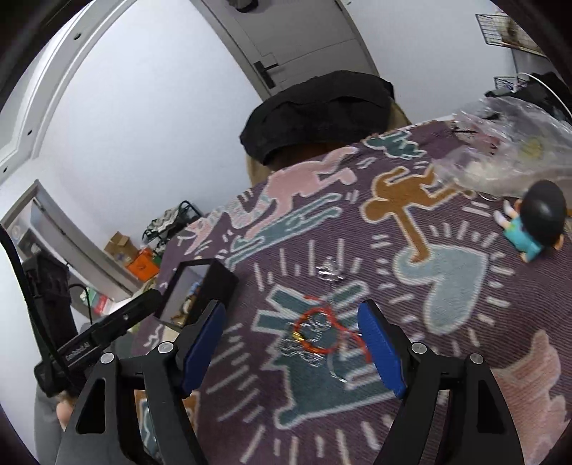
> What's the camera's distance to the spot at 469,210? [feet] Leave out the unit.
0.7
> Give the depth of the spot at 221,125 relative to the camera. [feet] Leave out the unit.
4.6
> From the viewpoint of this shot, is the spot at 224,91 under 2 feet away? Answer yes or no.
no
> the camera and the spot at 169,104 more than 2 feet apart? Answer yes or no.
yes
